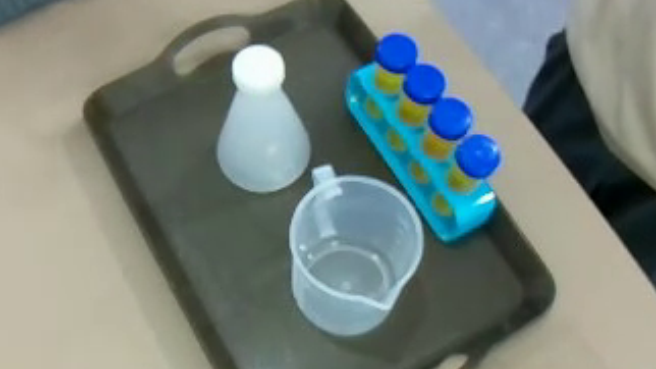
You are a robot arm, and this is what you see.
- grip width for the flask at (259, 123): 67 millimetres
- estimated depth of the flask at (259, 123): 587 millimetres
